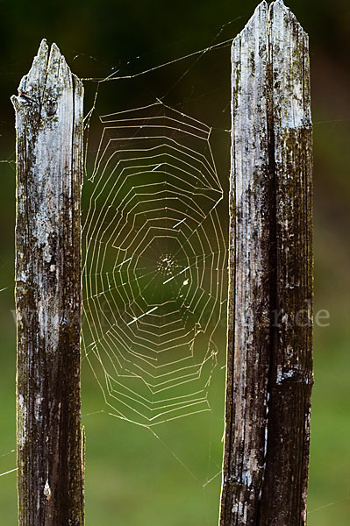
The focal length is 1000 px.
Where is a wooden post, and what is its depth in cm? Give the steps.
Position in the image: (50, 293)
Opposite edges: (43, 40), (50, 524)
Apparent size = √((50 − 43)² + (524 − 40)²) = 484 px
Real size ≈ 37.0 cm
Depth = focal length × real size ÷ apparent size = 1000 × 37.0 ÷ 484 = 76.4 cm
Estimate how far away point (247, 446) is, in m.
0.768
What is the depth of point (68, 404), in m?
0.770
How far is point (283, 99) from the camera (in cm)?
75.5
